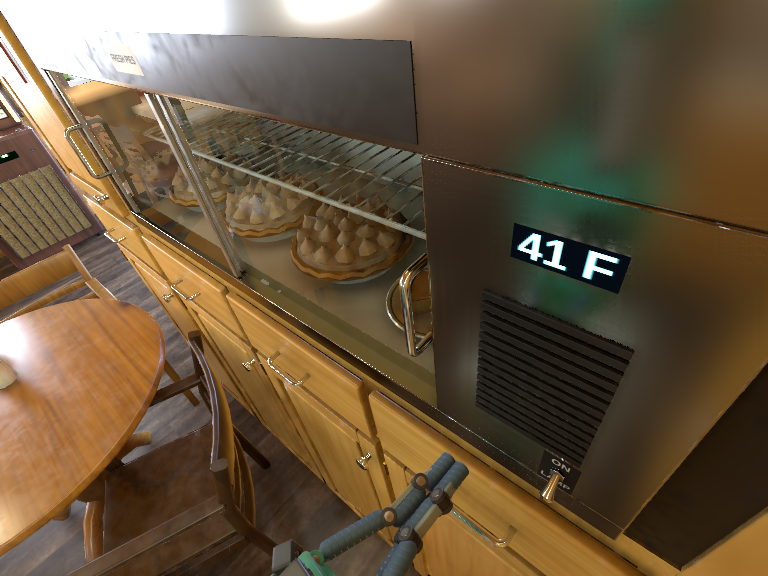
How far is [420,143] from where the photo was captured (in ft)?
0.891

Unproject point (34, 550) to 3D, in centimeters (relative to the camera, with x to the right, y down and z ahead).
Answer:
(-140.1, 105.2, 158.6)

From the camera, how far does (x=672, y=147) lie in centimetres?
17.8

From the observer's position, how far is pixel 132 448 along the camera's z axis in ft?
5.670

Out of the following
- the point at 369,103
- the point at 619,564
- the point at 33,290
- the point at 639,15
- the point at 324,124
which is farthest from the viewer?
the point at 33,290

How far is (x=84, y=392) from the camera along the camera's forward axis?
119.6 cm

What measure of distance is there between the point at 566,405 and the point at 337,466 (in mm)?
975

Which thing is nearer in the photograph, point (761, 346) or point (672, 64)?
point (672, 64)

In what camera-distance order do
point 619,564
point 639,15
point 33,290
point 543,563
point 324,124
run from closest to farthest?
point 639,15, point 324,124, point 619,564, point 543,563, point 33,290

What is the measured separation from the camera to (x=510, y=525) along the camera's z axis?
53.8 cm

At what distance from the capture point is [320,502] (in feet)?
5.201

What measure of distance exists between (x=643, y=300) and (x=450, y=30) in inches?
7.36

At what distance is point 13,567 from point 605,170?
2365mm

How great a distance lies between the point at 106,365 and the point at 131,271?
79.83 inches

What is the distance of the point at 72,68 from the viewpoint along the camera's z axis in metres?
0.664

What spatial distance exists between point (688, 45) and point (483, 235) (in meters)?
0.148

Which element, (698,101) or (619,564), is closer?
(698,101)

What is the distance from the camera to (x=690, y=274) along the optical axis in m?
0.205

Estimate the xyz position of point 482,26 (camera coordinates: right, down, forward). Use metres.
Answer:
(0.050, -0.133, 0.202)

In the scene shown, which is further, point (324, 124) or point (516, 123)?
point (324, 124)

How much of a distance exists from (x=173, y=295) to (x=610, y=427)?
132.7 cm

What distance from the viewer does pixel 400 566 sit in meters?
0.315

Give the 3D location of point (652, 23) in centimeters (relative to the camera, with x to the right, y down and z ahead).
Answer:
(10.8, -10.6, 15.9)
